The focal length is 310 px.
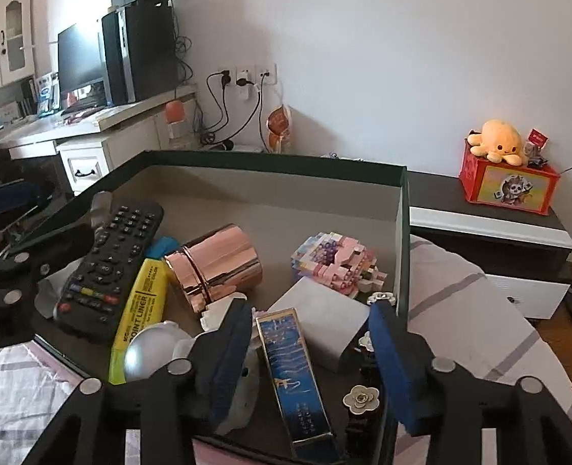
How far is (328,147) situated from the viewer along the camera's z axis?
1186 mm

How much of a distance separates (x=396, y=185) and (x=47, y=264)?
25.5 cm

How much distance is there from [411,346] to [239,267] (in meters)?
0.12

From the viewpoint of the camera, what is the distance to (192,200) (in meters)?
0.32

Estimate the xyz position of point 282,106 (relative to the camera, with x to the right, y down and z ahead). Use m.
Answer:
(-0.018, -0.487, 1.144)

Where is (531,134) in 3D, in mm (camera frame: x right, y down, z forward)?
(901, -364, 853)

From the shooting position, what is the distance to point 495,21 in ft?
2.31

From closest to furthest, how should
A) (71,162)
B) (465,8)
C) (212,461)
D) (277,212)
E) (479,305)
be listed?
(212,461), (479,305), (277,212), (465,8), (71,162)

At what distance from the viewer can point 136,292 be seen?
183mm

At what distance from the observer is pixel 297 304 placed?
0.17 metres

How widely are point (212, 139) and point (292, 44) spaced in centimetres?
52.7

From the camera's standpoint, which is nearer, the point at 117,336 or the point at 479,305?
the point at 117,336

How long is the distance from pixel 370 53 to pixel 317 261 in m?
1.01

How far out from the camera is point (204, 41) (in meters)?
1.09

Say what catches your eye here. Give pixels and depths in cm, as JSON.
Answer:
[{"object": "blue patterned carton", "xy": [297, 382], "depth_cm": 12.8}, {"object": "black flower hair clip", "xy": [363, 394], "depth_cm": 11.9}]

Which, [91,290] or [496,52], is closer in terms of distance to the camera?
[91,290]

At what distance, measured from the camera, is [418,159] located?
1089mm

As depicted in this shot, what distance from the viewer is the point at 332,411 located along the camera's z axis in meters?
0.14
